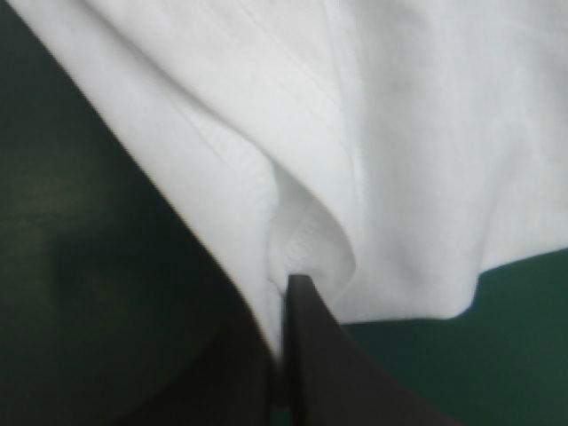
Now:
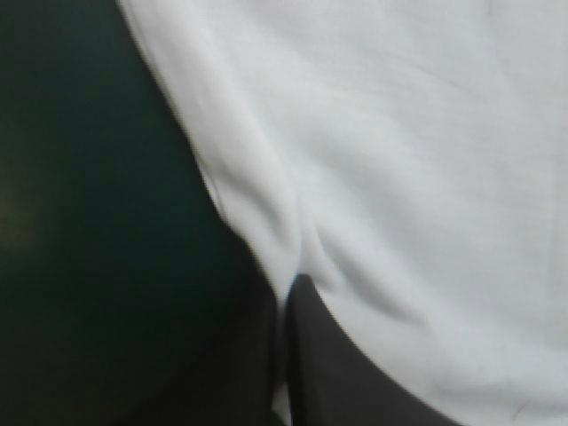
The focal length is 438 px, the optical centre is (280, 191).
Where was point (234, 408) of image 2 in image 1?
on the gripper
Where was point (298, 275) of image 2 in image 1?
moved
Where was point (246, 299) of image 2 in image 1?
on the gripper
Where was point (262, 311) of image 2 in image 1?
on the gripper
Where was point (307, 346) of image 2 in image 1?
on the gripper
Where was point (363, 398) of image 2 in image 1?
on the gripper
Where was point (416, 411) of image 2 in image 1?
on the gripper
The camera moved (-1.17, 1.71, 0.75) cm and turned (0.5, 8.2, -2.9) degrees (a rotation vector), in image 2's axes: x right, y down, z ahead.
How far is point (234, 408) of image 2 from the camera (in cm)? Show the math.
Match in image 1: it moves with the camera, so can't triangulate
Estimated depth ≈ 6.1 cm
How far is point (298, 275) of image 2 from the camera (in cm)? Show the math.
Match in image 1: it moved, so can't triangulate
Estimated depth ≈ 11.4 cm
